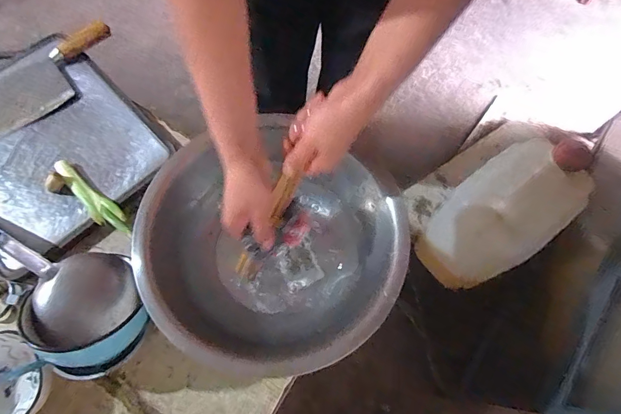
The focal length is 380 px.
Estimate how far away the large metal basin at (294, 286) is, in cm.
48.6
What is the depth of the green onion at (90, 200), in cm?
56.5
